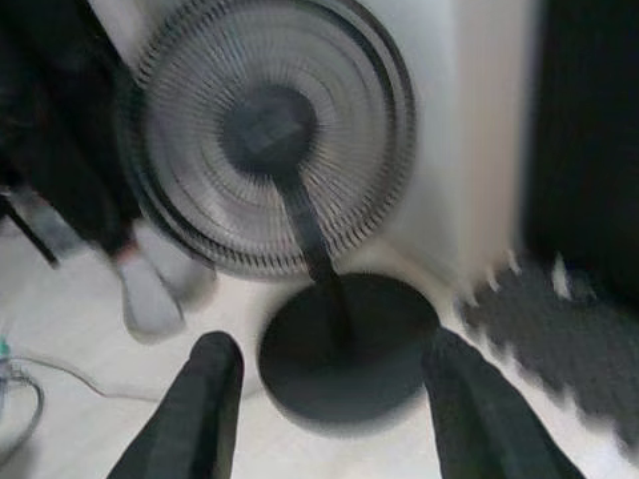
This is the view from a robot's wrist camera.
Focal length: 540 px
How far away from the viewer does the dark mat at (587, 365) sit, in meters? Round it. The dark mat at (587, 365) sits about 0.84 meters away.
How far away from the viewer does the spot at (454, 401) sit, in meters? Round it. The spot at (454, 401) sits about 0.09 meters away.
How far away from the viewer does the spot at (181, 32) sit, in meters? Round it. The spot at (181, 32) sits about 0.60 meters away.
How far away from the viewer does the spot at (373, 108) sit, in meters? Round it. The spot at (373, 108) sits about 0.66 meters away.
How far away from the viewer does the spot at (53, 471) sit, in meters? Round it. The spot at (53, 471) sits about 0.94 meters away.
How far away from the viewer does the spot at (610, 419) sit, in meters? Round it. The spot at (610, 419) sits about 0.79 meters away.
